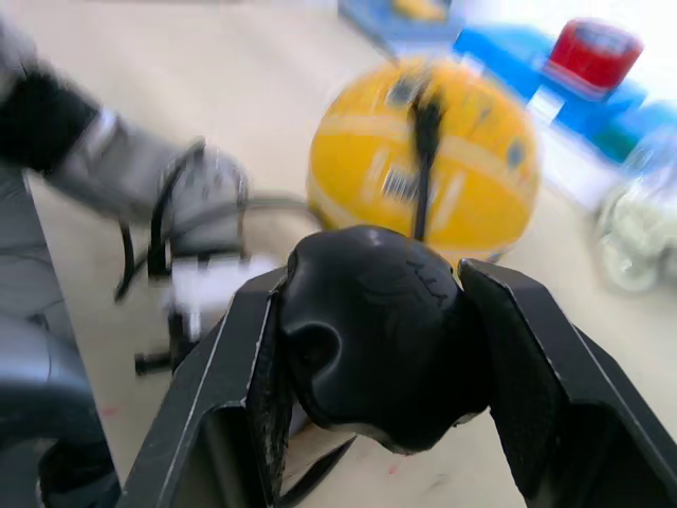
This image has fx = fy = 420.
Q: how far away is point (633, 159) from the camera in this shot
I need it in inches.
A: 16.5
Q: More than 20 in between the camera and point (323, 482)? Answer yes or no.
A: No.
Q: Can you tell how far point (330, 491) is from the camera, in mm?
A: 238
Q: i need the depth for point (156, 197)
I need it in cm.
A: 25.4
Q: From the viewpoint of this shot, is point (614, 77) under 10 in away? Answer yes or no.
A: No.
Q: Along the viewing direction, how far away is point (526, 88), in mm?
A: 491
